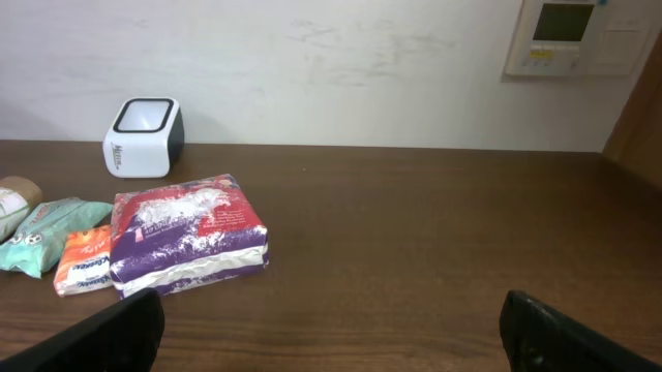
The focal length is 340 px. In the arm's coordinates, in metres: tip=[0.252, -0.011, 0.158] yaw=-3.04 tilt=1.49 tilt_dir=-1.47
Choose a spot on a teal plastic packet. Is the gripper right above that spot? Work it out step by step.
Teal plastic packet: pixel (31, 252)
Going straight down, the gripper lands: below the image
Gap right in the image ≈ -0.267 m
Gap up in the image ≈ 0.165 m
Image right, in the arm's axes = (cos(yaw), sin(yaw)) = (cos(-3.04), sin(-3.04)) = (-0.995, -0.101)
Image up, in the arm's axes = (-sin(yaw), cos(yaw)) = (0.101, -0.995)
Move = gap right · image right + gap up · image up = -0.267 · (-0.995, -0.101) + 0.165 · (0.101, -0.995) = (0.282, -0.137) m
New position = tip + move = (0.252, -0.011) + (0.282, -0.137) = (0.534, -0.148) m
Distance to move = √(0.282² + (-0.137)²) = 0.314 m
Lined up (within 0.02 m)? 0.314 ≥ 0.02, so no
